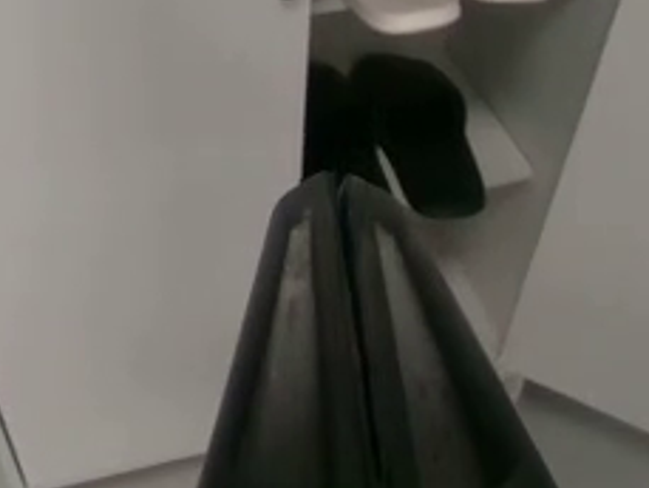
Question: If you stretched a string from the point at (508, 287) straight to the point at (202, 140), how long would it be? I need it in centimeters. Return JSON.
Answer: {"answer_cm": 41}

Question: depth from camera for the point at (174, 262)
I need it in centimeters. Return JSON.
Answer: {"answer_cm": 63}

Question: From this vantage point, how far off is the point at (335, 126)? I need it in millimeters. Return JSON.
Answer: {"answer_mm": 800}

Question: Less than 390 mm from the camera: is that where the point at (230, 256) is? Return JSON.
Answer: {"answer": false}

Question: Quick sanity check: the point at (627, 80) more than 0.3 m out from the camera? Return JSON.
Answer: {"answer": true}

